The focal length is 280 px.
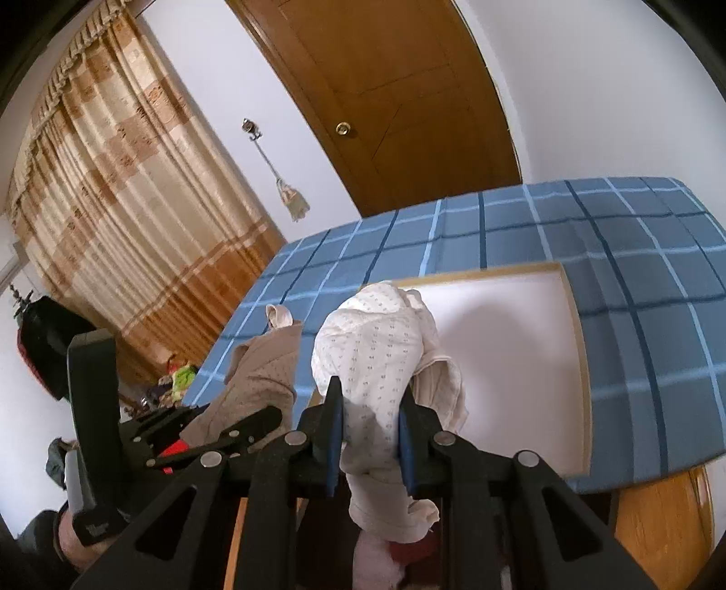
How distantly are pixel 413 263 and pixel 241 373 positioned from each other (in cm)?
35.2

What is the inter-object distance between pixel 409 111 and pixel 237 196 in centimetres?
89.4

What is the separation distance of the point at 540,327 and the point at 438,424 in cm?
25.5

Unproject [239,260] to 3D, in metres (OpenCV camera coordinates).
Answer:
(-0.682, -0.284, 1.391)

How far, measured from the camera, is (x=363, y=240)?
2.014ft

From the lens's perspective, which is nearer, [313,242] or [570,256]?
[570,256]

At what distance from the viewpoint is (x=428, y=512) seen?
4.34 inches

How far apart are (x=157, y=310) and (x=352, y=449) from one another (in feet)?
6.820

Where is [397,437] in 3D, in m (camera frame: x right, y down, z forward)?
(0.011, 0.045, 0.097)

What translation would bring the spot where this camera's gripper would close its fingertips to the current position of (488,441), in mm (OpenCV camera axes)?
(111, 82, 97)

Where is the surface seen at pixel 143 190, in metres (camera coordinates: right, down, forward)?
(-1.198, -0.659, 1.049)

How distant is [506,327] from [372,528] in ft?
0.870

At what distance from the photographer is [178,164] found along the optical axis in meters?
0.993

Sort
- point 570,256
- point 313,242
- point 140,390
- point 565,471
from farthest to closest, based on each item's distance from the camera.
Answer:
1. point 140,390
2. point 313,242
3. point 570,256
4. point 565,471

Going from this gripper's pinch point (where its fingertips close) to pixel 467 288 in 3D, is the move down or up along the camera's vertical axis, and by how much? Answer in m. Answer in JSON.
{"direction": "up", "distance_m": 0.071}

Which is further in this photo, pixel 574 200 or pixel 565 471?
pixel 574 200

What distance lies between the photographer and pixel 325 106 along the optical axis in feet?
3.269

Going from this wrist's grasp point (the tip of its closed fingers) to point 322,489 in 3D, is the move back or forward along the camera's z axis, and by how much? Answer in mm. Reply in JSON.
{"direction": "back", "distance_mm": 64}

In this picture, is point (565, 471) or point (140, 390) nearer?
point (565, 471)

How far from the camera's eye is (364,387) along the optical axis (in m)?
0.106

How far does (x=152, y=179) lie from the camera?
1024 mm

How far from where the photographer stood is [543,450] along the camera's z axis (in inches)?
7.59

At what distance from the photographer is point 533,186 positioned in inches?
18.73

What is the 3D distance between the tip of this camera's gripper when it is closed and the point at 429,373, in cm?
2.9

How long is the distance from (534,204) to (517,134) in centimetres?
95.0

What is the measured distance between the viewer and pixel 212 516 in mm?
48

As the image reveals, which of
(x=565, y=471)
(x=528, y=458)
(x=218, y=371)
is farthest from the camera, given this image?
(x=218, y=371)
